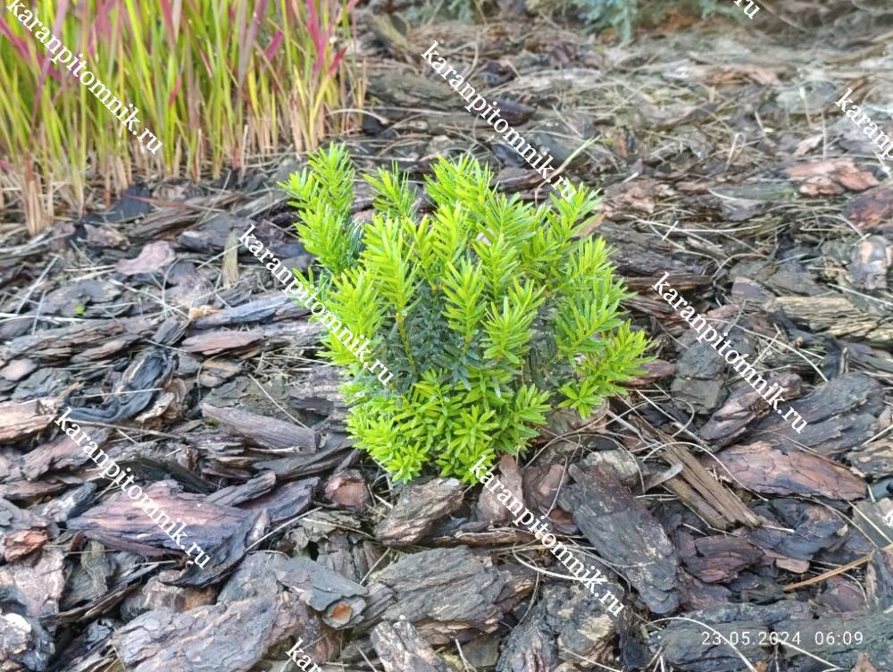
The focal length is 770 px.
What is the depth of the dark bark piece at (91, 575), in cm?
53.9
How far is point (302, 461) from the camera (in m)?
0.592
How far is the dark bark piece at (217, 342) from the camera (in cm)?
70.8
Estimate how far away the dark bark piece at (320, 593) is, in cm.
49.1
